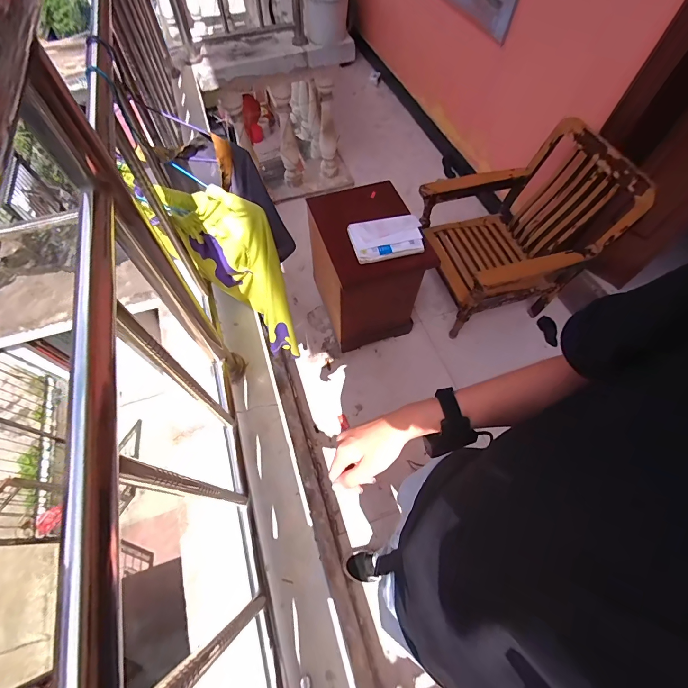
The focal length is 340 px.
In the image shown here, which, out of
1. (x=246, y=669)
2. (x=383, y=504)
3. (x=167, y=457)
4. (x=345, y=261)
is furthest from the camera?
(x=383, y=504)

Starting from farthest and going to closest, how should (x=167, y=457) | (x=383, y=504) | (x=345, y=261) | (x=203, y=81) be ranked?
(x=203, y=81), (x=383, y=504), (x=345, y=261), (x=167, y=457)

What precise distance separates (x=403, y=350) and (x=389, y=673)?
1248mm

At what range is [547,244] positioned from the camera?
156.1 cm

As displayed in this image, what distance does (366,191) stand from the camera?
1.452 m

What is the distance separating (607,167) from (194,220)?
1567mm

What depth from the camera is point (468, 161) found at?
93.86 inches

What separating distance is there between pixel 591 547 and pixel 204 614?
64.9 cm

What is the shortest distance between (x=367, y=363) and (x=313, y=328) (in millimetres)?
341

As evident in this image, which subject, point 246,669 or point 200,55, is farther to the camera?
point 200,55

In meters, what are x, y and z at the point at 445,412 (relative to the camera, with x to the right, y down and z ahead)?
(0.129, 0.088, 0.428)

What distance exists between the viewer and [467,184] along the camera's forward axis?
61.74 inches

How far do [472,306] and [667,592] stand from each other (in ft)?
4.259

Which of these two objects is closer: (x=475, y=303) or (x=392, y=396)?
(x=475, y=303)

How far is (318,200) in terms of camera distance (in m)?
1.380

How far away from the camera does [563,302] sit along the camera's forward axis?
179.3 cm

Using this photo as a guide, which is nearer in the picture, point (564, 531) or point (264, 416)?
point (564, 531)

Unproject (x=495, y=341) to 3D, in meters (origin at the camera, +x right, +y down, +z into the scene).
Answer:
(0.815, -0.014, 1.805)

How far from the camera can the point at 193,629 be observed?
0.594 metres

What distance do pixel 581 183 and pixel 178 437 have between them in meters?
1.752

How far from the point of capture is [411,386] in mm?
1703

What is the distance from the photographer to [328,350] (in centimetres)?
172.3

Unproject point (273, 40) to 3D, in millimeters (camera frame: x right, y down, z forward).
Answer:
(-365, -1575, 1746)
